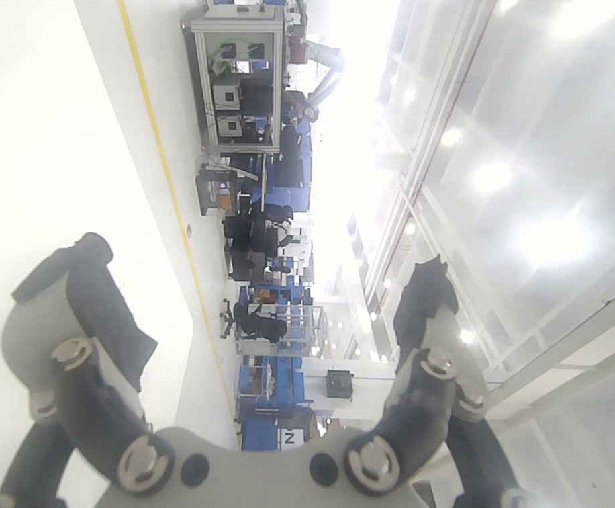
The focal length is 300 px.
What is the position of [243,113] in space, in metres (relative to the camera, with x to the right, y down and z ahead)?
(-0.748, -1.573, 3.294)

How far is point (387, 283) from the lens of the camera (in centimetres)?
849.0

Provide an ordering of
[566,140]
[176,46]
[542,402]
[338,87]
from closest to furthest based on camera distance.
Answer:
[176,46]
[338,87]
[566,140]
[542,402]

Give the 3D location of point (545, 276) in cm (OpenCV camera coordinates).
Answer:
(382.3, 37.7, 552.9)

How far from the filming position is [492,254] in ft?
20.884

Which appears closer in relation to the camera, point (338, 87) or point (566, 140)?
point (338, 87)

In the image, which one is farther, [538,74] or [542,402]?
[542,402]

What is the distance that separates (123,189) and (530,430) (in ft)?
25.655

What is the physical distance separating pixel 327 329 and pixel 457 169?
473.9 cm

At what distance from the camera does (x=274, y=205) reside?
197.14 inches

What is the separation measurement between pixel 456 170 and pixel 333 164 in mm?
2577

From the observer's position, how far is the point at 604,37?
4438 millimetres

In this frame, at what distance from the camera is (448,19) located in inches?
252.51

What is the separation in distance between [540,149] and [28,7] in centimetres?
650.2

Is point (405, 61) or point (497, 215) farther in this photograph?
point (405, 61)

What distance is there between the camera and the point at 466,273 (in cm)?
684.8

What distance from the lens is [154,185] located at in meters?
2.062

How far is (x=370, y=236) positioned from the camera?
8.307m

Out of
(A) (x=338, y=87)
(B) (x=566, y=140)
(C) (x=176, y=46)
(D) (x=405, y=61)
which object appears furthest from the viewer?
(D) (x=405, y=61)

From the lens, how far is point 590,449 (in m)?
5.309

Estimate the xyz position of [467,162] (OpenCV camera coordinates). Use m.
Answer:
(3.144, -1.847, 6.600)

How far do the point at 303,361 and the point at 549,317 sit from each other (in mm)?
4680

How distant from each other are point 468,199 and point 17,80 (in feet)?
24.198
